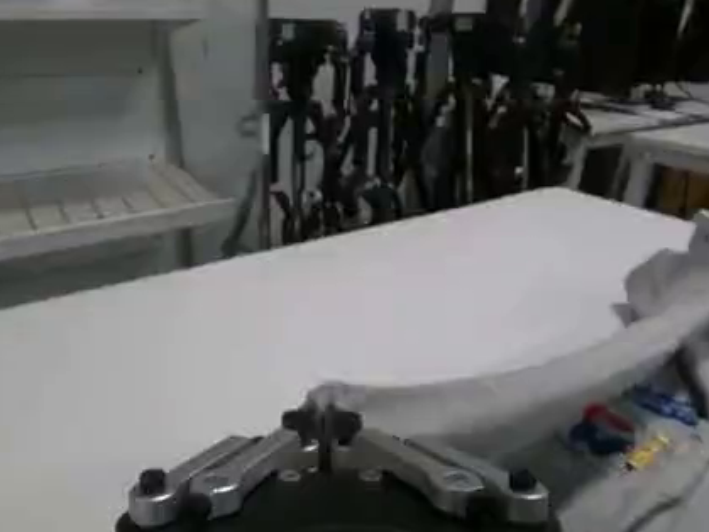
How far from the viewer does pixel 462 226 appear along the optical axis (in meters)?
0.841

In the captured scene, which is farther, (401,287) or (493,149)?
(493,149)

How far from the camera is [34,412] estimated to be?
39.8 cm

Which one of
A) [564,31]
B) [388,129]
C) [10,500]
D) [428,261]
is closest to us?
[10,500]

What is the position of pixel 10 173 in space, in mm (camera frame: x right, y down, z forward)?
(-763, -206, 1159)

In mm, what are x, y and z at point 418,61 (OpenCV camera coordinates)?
(180, -592, 1677)

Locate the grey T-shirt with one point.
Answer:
(538, 397)

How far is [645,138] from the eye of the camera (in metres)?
1.605

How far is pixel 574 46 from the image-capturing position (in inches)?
63.83

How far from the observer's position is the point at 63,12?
0.811m

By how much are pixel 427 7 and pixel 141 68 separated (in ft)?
3.675

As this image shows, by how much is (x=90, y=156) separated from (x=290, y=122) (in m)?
0.477

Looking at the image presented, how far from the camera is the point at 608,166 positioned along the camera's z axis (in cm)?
225.0

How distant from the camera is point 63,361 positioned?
1.508ft

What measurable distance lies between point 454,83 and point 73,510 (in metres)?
1.490

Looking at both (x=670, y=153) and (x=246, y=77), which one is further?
(x=670, y=153)

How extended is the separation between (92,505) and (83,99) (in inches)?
43.82

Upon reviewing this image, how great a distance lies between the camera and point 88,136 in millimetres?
1231
